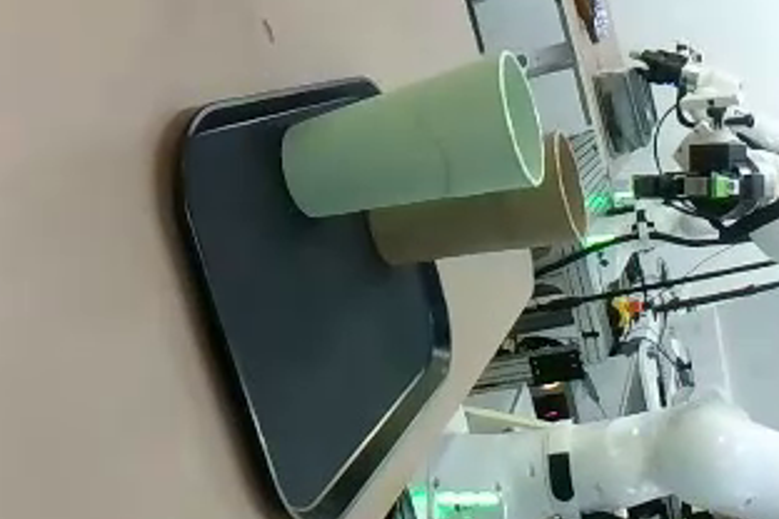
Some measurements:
Relative to the camera, what is the 3D location of the mint cup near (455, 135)? Give three values in cm along the axes x right, y up, z backward.
Answer: [2.4, 6.6, -53.5]
